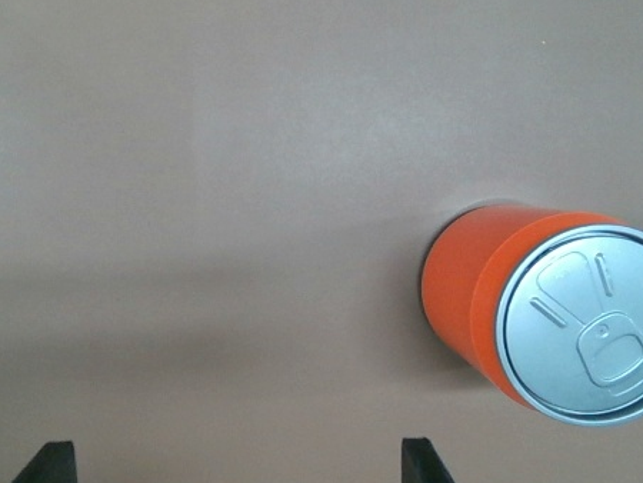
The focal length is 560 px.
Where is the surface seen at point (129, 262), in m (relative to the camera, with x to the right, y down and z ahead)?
(-0.223, 0.024, 0.625)

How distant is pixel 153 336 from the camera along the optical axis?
63.6cm

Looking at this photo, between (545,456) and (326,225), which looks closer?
(326,225)

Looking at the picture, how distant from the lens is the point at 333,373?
65.6 cm

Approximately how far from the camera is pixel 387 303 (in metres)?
0.651

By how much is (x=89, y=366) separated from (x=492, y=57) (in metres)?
0.583

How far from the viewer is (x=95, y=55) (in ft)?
1.961

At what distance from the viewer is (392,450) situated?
2.203 feet

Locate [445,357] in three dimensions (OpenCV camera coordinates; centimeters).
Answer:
(14.4, 13.8, 66.3)

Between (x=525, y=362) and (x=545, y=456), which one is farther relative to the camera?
(x=545, y=456)

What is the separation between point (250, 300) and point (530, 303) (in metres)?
0.310

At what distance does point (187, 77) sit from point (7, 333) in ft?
1.205

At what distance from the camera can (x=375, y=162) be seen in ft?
2.077

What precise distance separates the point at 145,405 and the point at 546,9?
64.3 centimetres

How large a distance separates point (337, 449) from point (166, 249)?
1.034 feet

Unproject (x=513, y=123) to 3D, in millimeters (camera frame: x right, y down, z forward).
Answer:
(214, -132, 639)

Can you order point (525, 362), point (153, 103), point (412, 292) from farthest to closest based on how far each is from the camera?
point (412, 292) → point (153, 103) → point (525, 362)

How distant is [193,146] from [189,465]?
15.03 inches

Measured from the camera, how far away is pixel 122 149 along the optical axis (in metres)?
0.611

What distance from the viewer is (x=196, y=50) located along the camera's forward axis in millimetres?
606

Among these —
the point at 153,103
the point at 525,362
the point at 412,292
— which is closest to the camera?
the point at 525,362

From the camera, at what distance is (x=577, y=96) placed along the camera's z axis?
0.641m
